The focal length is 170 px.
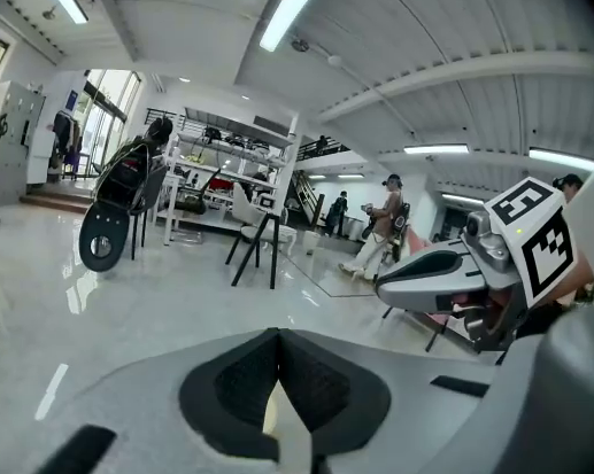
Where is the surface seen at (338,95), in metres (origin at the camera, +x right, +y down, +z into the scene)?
(0.799, -2.515, 2.614)

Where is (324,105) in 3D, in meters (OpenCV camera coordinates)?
(0.606, -2.619, 2.995)

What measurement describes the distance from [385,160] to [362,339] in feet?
15.062

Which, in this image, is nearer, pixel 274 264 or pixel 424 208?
pixel 274 264

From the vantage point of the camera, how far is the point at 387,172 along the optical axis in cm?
488.2

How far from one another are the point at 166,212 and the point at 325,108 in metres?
3.572

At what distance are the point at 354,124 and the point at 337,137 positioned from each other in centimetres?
50.8

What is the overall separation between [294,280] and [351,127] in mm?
3697

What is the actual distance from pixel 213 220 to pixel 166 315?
206.9cm

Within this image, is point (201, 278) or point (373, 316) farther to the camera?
point (373, 316)

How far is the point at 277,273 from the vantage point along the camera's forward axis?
1849mm

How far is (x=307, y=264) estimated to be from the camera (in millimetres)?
2550

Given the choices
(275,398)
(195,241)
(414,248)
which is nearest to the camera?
(275,398)

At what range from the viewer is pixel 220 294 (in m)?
1.126

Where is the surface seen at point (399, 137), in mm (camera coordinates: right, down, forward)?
(2268, -2167, 3284)

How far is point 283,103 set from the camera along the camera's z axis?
297.3 cm

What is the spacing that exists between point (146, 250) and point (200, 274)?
0.667 metres

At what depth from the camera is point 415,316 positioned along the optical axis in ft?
5.748

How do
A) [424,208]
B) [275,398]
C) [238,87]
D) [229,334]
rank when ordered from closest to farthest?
[275,398] → [229,334] → [238,87] → [424,208]

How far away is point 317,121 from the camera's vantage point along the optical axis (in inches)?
133.33

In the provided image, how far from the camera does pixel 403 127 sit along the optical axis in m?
2.887

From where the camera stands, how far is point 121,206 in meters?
0.799

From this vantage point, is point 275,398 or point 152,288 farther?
point 152,288
